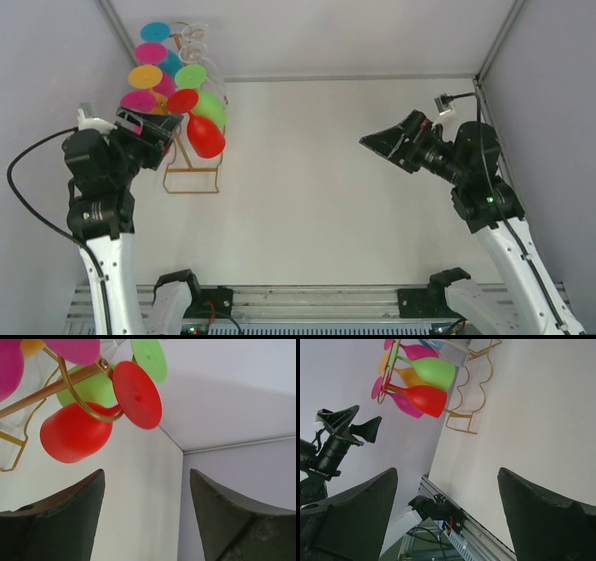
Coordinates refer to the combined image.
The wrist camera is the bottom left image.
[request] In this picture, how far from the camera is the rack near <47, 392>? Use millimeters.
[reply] 195
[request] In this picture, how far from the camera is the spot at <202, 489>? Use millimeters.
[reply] 114
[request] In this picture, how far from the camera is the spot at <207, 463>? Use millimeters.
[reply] 1077
